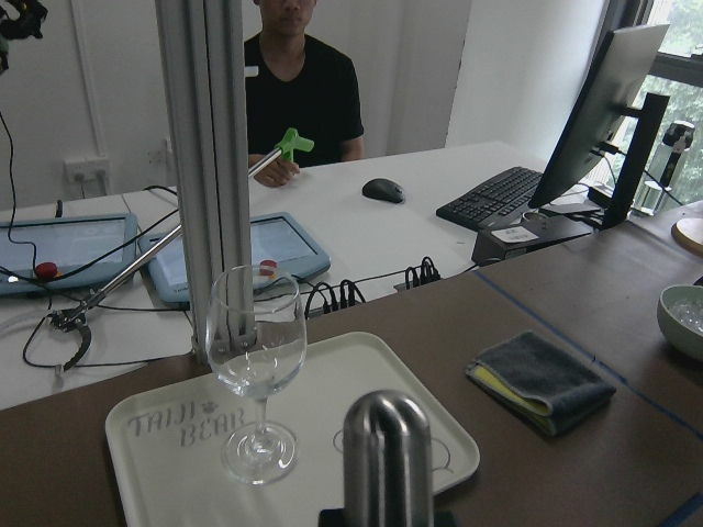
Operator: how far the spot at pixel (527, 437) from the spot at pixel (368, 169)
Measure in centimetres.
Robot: 101.3 cm
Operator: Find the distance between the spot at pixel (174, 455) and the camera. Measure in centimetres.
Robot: 47.0 cm
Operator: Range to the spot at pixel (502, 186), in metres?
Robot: 1.348 m
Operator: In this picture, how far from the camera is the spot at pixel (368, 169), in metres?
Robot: 1.426 m
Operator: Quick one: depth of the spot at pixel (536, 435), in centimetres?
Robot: 52.9 cm
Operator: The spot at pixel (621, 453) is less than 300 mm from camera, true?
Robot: No
